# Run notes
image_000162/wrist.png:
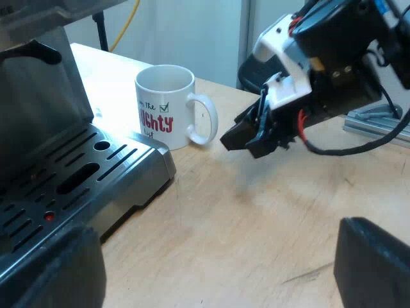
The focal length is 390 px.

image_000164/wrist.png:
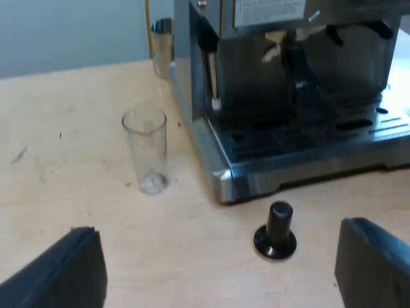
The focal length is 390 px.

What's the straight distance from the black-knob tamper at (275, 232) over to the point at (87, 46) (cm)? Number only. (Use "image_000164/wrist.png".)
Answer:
83.4
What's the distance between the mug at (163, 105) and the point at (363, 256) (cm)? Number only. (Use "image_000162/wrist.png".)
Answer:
42.6
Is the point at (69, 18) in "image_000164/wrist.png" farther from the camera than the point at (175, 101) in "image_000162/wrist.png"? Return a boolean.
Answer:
True
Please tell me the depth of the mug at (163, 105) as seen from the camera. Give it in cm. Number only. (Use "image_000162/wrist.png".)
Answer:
50.4
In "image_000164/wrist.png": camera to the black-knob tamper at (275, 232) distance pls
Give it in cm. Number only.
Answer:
42.7
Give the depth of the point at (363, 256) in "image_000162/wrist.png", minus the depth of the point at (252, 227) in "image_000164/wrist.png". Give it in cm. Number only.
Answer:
-37.7
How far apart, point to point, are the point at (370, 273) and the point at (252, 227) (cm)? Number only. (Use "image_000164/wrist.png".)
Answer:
38.5
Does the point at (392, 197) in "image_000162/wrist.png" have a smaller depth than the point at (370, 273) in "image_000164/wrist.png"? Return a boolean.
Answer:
False
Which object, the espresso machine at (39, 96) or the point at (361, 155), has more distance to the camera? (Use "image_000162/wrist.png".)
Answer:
point at (361, 155)
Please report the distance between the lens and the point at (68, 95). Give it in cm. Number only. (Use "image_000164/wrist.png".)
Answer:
69.0
